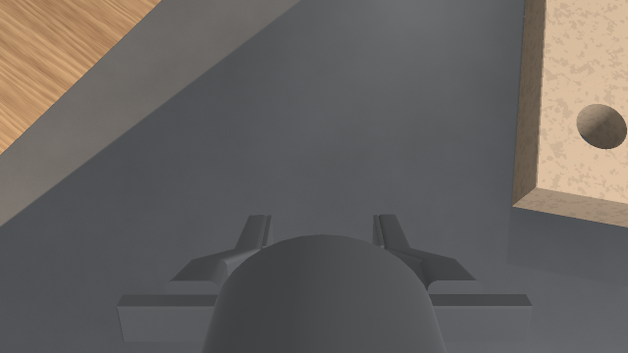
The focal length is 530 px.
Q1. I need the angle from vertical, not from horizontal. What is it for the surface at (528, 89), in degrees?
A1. 0°.

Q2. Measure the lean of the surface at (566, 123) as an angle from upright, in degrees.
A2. 90°.

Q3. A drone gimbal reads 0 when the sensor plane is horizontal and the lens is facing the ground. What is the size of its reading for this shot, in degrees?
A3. 20°.

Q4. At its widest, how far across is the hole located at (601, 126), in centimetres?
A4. 2.4 cm.

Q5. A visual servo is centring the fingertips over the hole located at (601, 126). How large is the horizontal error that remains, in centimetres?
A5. 14.7 cm.

